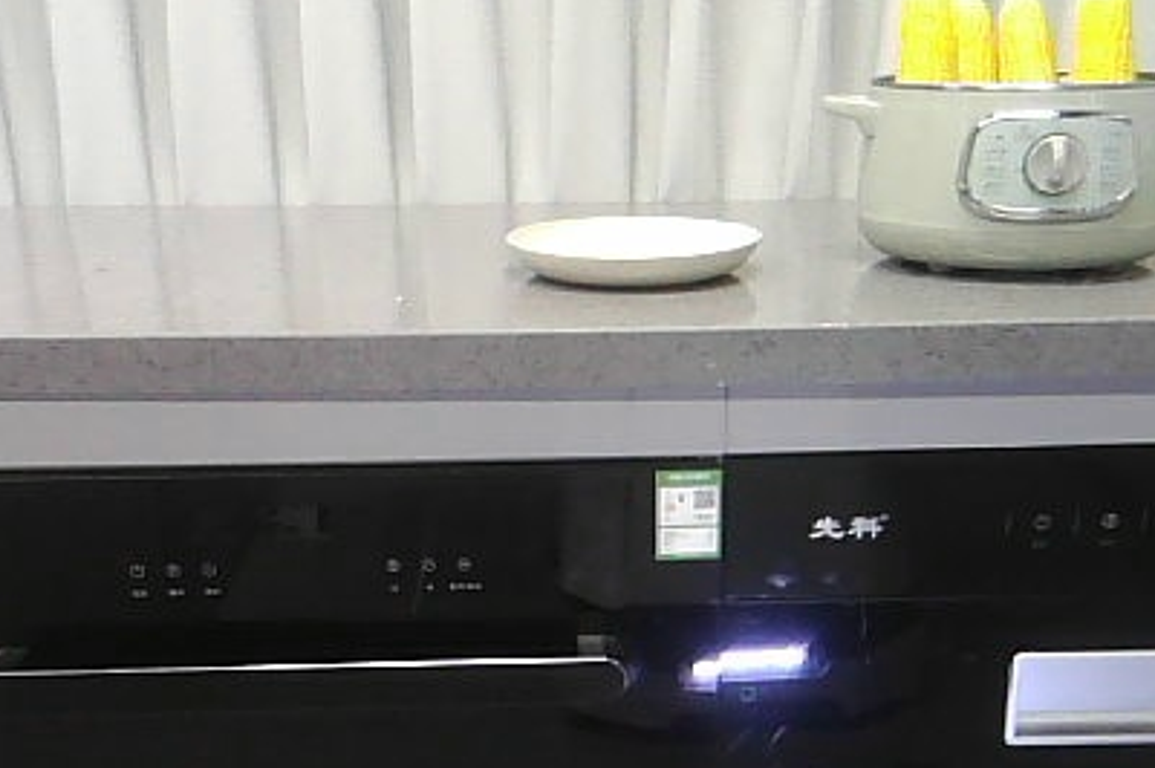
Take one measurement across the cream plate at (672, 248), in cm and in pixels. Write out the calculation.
True span ≈ 17.1 cm
Endpoints: (522, 256), (755, 245)
Apparent span = sqrt((755 - 522)^2 + (256 - 245)^2) = 233 px
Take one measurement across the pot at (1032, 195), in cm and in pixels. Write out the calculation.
True span ≈ 12.5 cm
Endpoints: (1030, 84), (1034, 269)
Apparent span = sqrt((1034 - 1030)^2 + (269 - 84)^2) = 185 px
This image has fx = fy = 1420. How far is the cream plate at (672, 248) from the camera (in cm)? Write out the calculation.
Distance = focal length * true span / apparent span = 1420 * 17.1 / 233 = 104.2 cm
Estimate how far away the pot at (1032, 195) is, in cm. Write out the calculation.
Distance = focal length * true span / apparent span = 1420 * 12.5 / 185 = 95.9 cm
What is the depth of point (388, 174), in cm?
148.8
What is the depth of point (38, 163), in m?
1.49
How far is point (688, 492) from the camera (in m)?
0.97
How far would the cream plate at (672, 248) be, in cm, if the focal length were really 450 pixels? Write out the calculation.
Distance = focal length * true span / apparent span = 450 * 17.1 / 233 = 33.0 cm
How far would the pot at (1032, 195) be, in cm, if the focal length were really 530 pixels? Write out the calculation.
Distance = focal length * true span / apparent span = 530 * 12.5 / 185 = 35.8 cm
